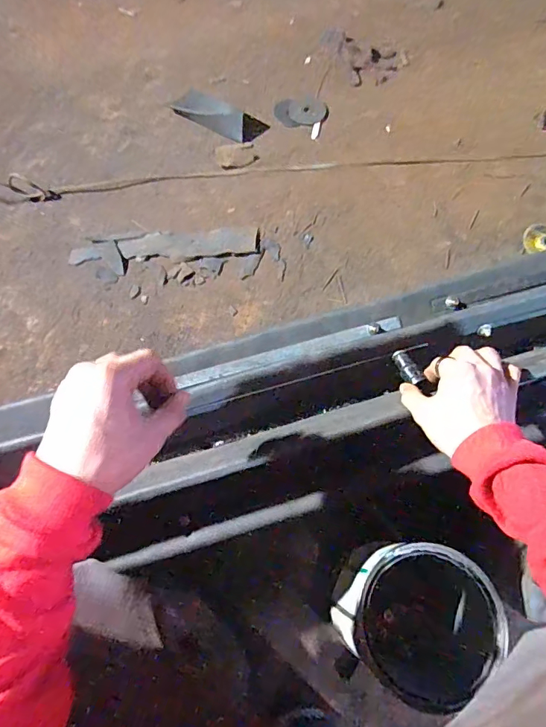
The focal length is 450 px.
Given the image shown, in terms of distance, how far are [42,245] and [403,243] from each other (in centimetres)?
74.5

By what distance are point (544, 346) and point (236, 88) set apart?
935 mm

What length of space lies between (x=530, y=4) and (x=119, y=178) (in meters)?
1.22

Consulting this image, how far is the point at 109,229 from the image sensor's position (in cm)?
92.8

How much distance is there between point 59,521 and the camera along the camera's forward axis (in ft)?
0.86

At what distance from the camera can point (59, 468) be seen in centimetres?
27.2

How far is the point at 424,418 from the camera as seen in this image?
1.368 feet

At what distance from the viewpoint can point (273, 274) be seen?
887 mm

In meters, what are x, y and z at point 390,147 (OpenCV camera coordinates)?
(0.262, -0.481, 1.001)

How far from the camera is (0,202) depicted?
968 mm

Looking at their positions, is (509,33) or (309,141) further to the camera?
(509,33)

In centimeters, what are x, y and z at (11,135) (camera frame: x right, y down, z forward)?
(-61.3, -53.6, 105.0)

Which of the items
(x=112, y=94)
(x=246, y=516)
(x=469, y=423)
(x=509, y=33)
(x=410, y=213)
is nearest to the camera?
(x=469, y=423)

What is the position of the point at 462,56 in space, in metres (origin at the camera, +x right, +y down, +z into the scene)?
(0.482, -0.783, 1.144)

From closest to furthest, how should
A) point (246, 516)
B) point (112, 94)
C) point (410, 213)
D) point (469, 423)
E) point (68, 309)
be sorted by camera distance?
point (469, 423) < point (246, 516) < point (68, 309) < point (410, 213) < point (112, 94)

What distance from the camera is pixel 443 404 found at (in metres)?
0.41

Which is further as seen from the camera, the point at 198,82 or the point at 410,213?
the point at 198,82

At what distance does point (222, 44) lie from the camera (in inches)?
45.03

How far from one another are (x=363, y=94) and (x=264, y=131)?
25.6cm

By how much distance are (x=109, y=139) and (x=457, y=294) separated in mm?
885

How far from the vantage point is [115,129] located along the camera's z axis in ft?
3.43

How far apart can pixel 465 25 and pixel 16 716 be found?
1563 millimetres

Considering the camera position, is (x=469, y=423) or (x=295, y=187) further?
(x=295, y=187)
